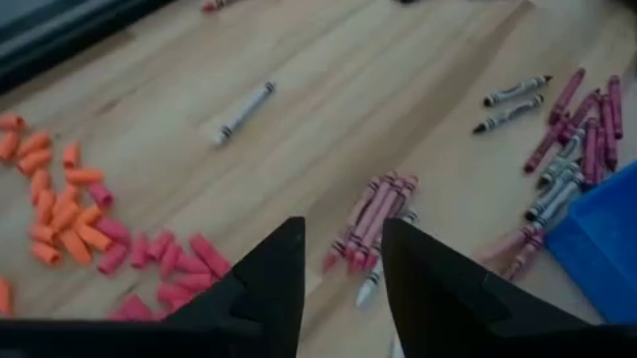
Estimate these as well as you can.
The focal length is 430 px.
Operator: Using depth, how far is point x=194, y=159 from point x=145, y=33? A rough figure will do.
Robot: 148 mm
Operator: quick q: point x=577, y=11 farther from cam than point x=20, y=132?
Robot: yep
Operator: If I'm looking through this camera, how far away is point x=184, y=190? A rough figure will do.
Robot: 331 mm
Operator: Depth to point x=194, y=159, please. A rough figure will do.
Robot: 344 mm
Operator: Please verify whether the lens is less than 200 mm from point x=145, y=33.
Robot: nope
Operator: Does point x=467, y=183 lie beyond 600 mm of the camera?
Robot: nope
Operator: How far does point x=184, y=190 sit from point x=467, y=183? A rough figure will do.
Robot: 237 mm
